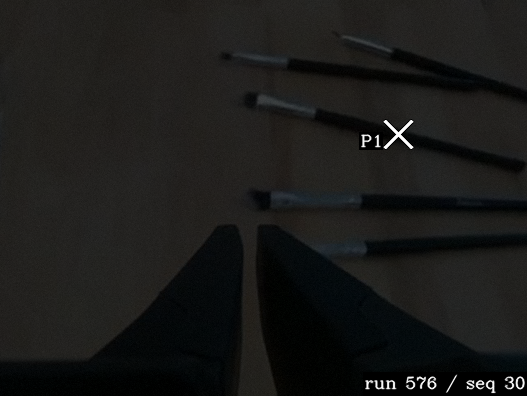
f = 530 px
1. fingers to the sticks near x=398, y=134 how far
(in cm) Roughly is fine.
Approximately 19 cm
